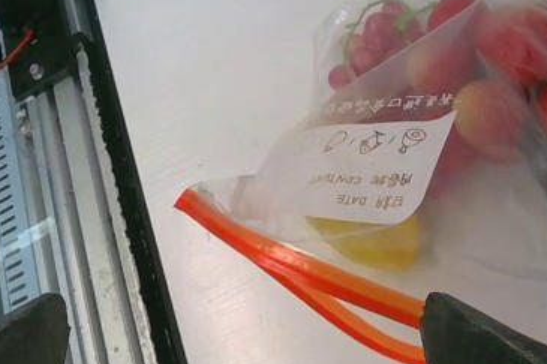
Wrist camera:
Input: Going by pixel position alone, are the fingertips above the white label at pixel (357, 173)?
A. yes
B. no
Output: B. no
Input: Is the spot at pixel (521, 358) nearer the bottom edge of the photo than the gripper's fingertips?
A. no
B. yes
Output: B. yes
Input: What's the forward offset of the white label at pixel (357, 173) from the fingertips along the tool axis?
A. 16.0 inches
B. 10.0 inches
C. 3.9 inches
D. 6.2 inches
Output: C. 3.9 inches
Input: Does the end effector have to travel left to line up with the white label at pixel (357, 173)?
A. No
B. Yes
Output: A. No
